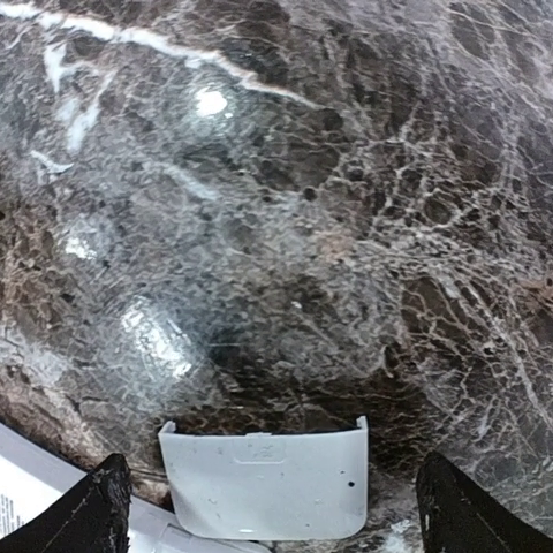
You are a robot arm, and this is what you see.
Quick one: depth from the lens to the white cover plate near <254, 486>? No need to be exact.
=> 9 cm
